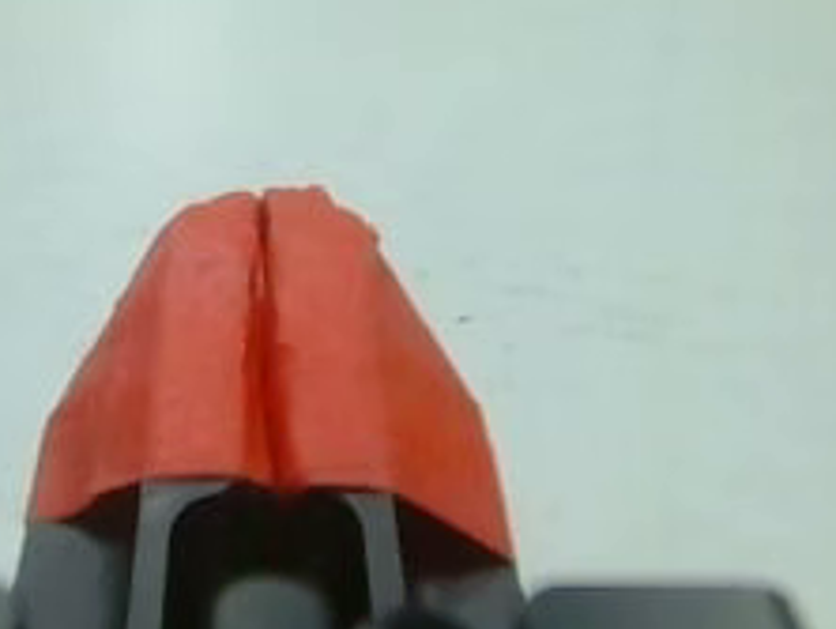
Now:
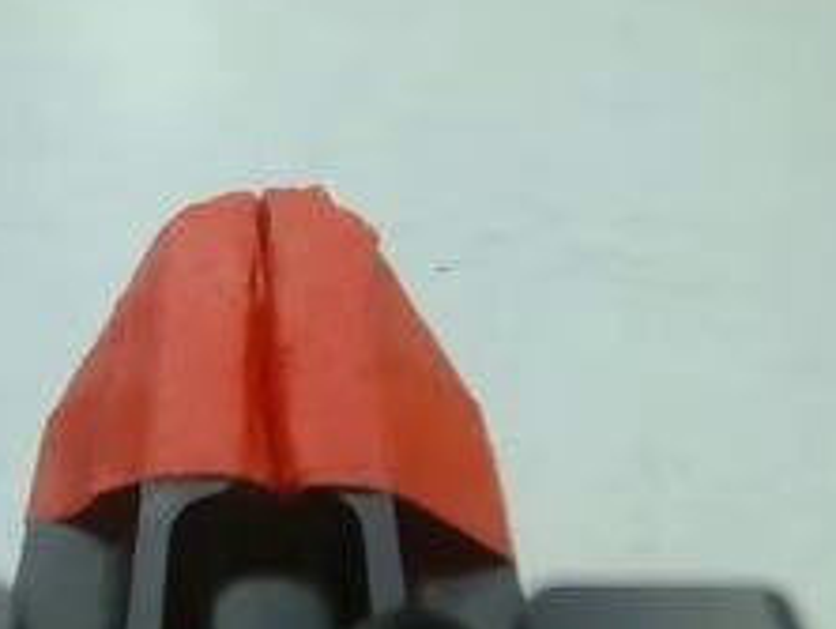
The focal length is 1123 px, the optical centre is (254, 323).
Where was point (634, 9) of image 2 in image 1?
[651, 57]
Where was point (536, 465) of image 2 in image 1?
[551, 520]
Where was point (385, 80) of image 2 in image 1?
[404, 123]
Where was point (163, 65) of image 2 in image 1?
[184, 102]
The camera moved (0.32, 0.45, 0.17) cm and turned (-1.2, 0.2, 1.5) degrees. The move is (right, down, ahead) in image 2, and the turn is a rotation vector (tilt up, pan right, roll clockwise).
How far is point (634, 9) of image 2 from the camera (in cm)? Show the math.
Match in image 1: (651, 57)
Lens distortion: small
Without the rotation = (651, 57) rotated by (1.2, -0.2, -1.5) degrees = (641, 22)
Disparity in y = 22 - 9 = 13 px
Pixels from centre = 22 - 323 = -301 px
Depth = (focal length × move down - pixels from centre × move ahead) / disparity = (1123 × 0.45 - (-301) × 0.17) / 13 = (505.35 - (-51.17)) / 13 = 556.52 / 13 = 42.8 cm
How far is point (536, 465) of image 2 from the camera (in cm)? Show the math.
Match in image 1: (551, 520)
Lens distortion: small
Without the rotation = (551, 520) rotated by (1.2, -0.2, -1.5) degrees = (551, 488)
Disparity in y = 488 - 465 = 23 px
Pixels from centre = 488 - 323 = 165 px
Depth = (focal length × move down - pixels from centre × move ahead) / disparity = (1123 × 0.45 - 165 × 0.17) / 23 = (505.35 - 28.05) / 23 = 477.3 / 23 = 20.8 cm
